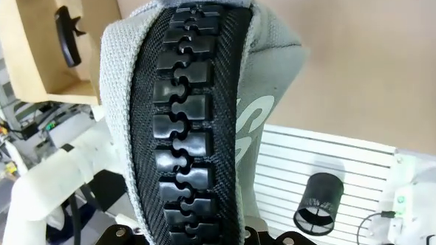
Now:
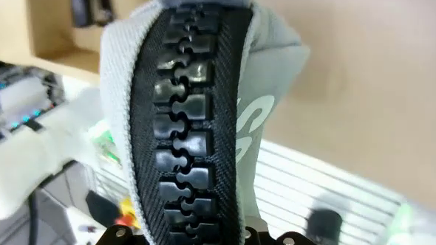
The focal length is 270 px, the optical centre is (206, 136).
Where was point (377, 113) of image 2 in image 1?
hidden
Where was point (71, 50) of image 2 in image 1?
[74, 83]
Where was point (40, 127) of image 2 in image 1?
[72, 148]
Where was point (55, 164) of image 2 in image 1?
[87, 175]
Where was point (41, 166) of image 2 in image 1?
[75, 177]
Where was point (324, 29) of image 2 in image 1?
hidden
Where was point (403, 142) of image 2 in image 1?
[322, 85]
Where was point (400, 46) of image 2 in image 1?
[278, 1]
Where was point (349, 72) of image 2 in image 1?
hidden
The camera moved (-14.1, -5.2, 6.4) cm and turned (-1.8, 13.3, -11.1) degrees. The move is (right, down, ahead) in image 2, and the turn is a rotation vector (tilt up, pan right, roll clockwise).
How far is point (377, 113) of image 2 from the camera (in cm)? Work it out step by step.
Same point in image 1: hidden, so can't triangulate
Estimated depth ≈ 23.8 cm
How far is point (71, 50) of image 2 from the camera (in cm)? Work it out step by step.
Same point in image 1: (74, 83)
Lens distortion: too large to triangulate
Estimated depth ≈ 36.3 cm
